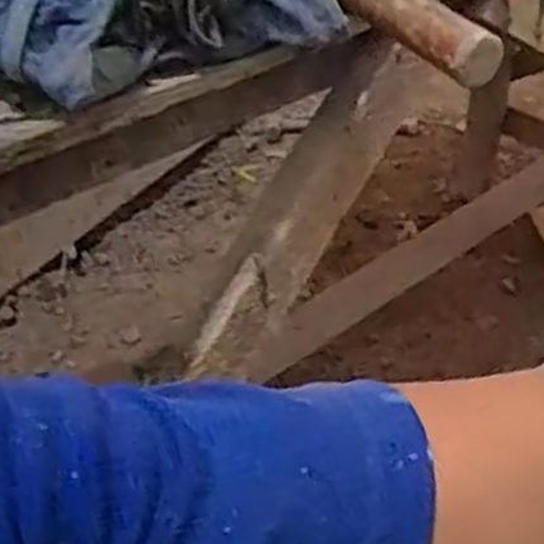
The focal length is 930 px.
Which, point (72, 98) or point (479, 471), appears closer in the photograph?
point (479, 471)

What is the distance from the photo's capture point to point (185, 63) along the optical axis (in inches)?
18.84

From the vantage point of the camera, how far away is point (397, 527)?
9.85 inches

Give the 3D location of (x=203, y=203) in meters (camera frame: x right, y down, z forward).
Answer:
(-0.121, -0.123, 1.658)

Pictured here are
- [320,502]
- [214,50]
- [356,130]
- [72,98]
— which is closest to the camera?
[320,502]

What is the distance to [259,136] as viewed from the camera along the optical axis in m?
1.731

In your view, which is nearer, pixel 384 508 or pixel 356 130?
pixel 384 508

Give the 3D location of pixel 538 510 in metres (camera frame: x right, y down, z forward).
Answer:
(0.078, 0.070, 0.269)

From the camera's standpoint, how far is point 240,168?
5.632 feet

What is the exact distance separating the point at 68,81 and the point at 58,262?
3.399ft

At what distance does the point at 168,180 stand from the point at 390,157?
0.391 m

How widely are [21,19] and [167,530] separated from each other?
0.280m

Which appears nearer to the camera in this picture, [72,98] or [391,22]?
[72,98]

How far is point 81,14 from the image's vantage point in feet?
1.450

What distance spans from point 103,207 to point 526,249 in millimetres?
649

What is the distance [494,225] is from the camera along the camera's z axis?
1.114 meters

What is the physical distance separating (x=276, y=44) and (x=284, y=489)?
304 millimetres

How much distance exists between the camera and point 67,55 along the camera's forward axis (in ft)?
1.424

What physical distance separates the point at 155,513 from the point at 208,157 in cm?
150.1

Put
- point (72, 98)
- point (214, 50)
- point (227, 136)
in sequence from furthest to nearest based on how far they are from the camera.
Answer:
point (227, 136), point (214, 50), point (72, 98)

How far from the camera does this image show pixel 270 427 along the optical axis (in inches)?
10.55

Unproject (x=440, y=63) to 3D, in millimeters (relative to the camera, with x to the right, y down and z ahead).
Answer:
(87, -107, 468)

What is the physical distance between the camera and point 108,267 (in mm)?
1470
